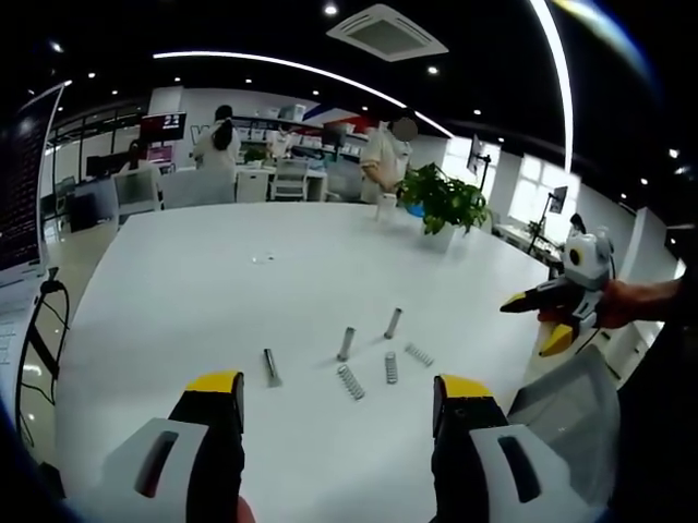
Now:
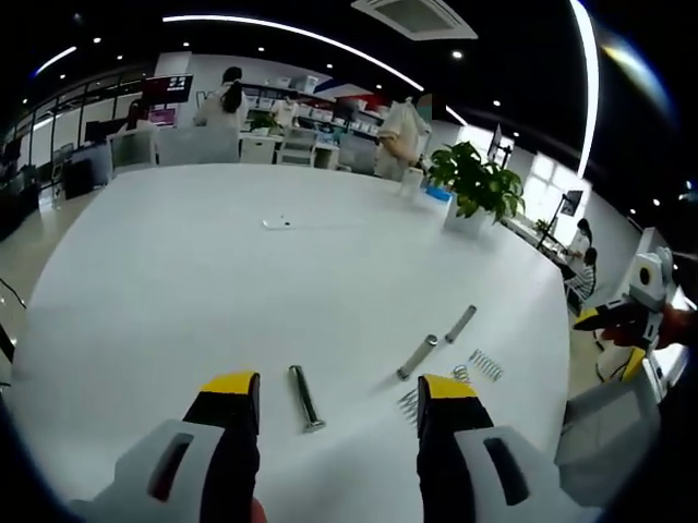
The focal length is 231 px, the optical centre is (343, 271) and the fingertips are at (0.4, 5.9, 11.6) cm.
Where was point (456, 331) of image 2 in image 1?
[391, 329]
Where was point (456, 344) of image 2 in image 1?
[394, 340]
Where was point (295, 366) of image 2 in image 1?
[266, 349]
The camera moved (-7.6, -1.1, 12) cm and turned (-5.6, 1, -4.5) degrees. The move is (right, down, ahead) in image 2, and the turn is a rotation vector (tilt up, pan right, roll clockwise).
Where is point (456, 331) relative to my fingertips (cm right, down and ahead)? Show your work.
Match in image 1: (391, 329)
Lens distortion: too large to triangulate
Estimated depth ≈ 26.2 cm
Right of the camera ≈ 14.5 cm
Down from the camera ≈ 7.7 cm
From the fingertips = (right, down, depth) - fingertips = (14.5, 7.7, 26.2) - (0.4, 5.9, 11.6) = (14.1, 1.8, 14.6) cm
Would closing now pinch that exact spot? no
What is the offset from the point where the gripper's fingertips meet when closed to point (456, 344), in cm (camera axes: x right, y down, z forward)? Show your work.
Match in image 1: (394, 340)
Lens distortion: too large to triangulate
Estimated depth ≈ 27.0 cm
Right of the camera ≈ 15.1 cm
Down from the camera ≈ 9.8 cm
From the fingertips = (right, down, depth) - fingertips = (15.1, 9.8, 27.0) - (0.4, 5.9, 11.6) = (14.7, 3.9, 15.4) cm
Would closing now pinch that exact spot? no
